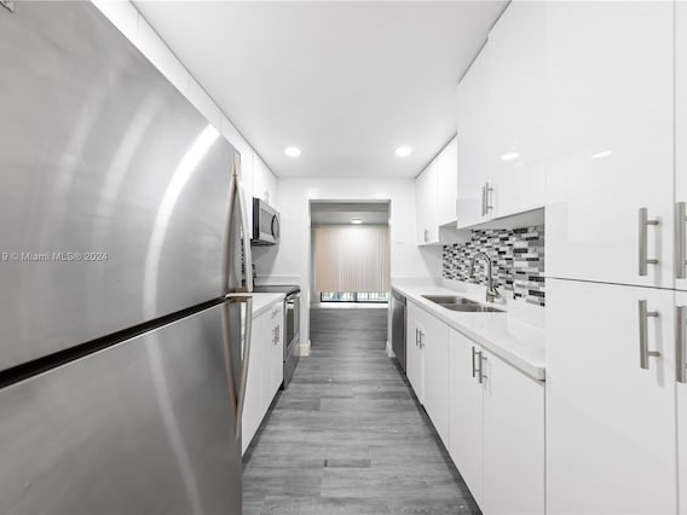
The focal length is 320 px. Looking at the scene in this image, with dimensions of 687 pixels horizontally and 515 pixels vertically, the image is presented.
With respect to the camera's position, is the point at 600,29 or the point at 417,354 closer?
the point at 600,29

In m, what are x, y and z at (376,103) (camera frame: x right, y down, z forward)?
(0.22, -1.05, 2.16)

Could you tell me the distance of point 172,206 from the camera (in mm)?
706

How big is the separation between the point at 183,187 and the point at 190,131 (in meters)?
0.15

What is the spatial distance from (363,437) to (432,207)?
222cm

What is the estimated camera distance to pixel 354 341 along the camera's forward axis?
4.64 m

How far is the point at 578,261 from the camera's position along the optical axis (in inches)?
34.1

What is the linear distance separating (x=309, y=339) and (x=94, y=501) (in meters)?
3.87

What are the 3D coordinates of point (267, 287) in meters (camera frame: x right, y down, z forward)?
(-0.89, 0.35, 3.73)

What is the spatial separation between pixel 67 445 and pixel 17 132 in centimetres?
44

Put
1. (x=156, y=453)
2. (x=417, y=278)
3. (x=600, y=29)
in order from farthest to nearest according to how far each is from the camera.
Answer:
(x=417, y=278) > (x=600, y=29) > (x=156, y=453)

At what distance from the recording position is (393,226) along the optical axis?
4.05 m

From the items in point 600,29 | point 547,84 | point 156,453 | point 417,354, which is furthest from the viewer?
point 417,354

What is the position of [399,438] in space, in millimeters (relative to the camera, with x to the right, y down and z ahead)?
(374, 1210, 2134)

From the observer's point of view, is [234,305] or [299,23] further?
[299,23]

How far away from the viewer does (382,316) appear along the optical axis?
17.9ft

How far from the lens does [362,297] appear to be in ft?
21.9

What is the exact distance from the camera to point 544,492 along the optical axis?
3.21 ft

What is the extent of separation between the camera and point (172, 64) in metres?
1.61

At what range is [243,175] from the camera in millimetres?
2667

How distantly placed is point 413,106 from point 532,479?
2.12 meters

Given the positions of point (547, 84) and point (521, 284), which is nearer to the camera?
point (547, 84)

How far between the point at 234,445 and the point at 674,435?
111 centimetres
